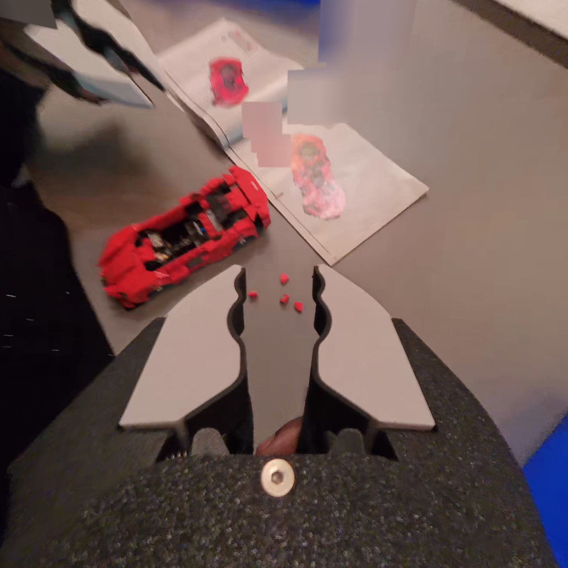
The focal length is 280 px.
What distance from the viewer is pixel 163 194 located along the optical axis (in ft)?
0.982

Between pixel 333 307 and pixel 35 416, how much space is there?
0.250 meters

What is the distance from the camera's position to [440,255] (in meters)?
0.252

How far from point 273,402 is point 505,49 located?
0.469 meters

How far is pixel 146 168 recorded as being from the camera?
0.313m

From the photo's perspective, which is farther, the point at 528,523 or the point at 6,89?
the point at 6,89

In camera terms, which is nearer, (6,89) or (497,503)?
(497,503)

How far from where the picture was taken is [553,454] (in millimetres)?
180

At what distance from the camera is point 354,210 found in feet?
0.899

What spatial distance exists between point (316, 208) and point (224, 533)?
0.869 ft

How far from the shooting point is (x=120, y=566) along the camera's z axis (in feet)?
0.130

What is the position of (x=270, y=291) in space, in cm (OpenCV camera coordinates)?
(-1.2, 0.7, 25.4)

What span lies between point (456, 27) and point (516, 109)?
0.470 ft

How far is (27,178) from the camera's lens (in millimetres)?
332

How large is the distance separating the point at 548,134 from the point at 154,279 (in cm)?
41.3

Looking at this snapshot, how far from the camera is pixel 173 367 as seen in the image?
7.5cm

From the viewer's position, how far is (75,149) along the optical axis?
0.331 m

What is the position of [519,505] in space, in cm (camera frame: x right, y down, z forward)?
(4.3, 4.0, 5.0)

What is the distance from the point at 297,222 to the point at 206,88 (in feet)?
0.694

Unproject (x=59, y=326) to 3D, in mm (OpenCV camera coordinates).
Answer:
(-196, 37, 241)
